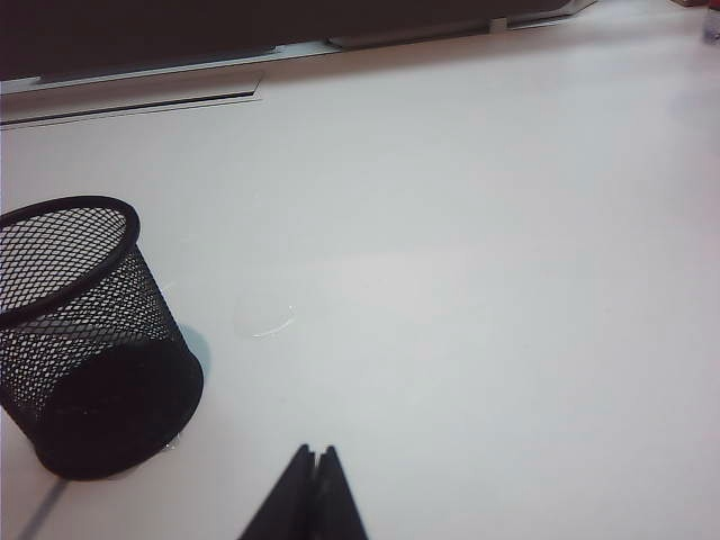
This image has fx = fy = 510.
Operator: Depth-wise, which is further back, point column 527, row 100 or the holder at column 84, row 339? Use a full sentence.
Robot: Comparing the holder at column 84, row 339 and point column 527, row 100, the more distant object is point column 527, row 100.
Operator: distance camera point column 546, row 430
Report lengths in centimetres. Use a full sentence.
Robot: The camera is separated from point column 546, row 430 by 22.8 centimetres.
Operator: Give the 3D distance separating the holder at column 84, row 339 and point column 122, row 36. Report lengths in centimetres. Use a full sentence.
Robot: Point column 122, row 36 lies at a distance from the holder at column 84, row 339 of about 64.7 centimetres.
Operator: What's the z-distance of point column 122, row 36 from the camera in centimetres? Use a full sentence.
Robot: The distance from the camera to point column 122, row 36 is 70.6 centimetres.
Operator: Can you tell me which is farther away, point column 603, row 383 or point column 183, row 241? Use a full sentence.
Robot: Comparing how far point column 603, row 383 and point column 183, row 241 are from the camera, the farther is point column 183, row 241.
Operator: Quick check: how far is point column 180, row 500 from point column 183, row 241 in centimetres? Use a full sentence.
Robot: In the real scene, point column 180, row 500 and point column 183, row 241 are separated by 21.0 centimetres, point to point.
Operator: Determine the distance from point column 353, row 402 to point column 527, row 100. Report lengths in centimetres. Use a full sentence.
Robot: In the real scene, point column 353, row 402 and point column 527, row 100 are separated by 38.8 centimetres, point to point.
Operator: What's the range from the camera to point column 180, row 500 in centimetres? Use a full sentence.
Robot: The estimated depth of point column 180, row 500 from the camera is 22.3 centimetres.
